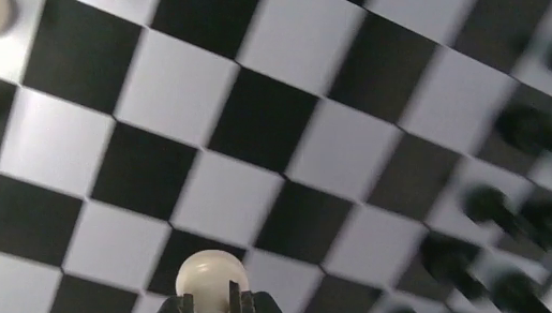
Estimate depth: the spot at 437,308.
Options: 21.0 cm | 10.5 cm

21.0 cm

For this image, determine the depth of the spot at 349,172.
Options: 17.5 cm | 10.0 cm

17.5 cm

what is distance of the spot at 345,11 to the camera
Options: 138.0 cm | 66.4 cm | 15.4 cm | 32.0 cm

15.4 cm

From where this photo was taken, how far away is the spot at 174,168?
Options: 15.8 cm | 30.5 cm

15.8 cm

Say whether the spot at 257,151 is located less than 11 cm from the camera that shot this.
Options: No | Yes

No

